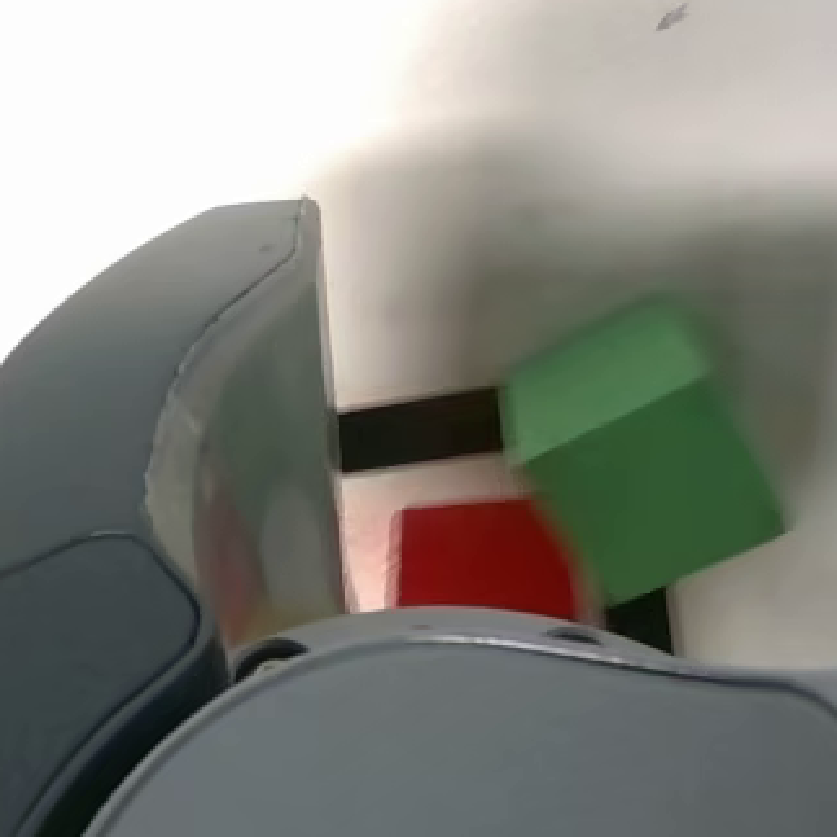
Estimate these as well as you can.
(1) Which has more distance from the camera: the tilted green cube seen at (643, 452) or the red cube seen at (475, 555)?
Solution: the red cube
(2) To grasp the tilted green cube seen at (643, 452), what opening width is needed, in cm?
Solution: 3.8 centimeters
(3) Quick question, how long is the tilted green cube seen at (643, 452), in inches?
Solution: 2.1 inches
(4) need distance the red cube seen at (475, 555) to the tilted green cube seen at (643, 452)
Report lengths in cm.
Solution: 5.7 centimeters
